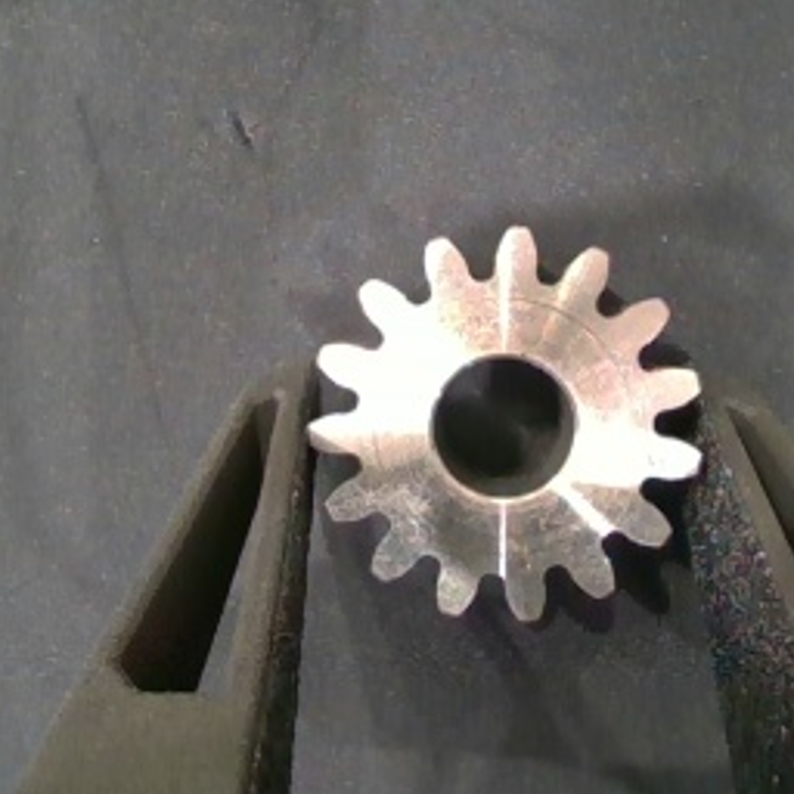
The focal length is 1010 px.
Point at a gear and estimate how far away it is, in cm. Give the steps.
Location: (504, 438)
Edges: (505, 237), (505, 587)
Apparent size = 587 - 237 = 350 px
Actual size ~ 4.0 cm
Distance from the camera = focal length * actual size / apparent size = 1010 * 4.0 / 350 = 11.5 cm
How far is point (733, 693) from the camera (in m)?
0.10
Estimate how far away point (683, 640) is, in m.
0.13
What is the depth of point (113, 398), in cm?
13.6
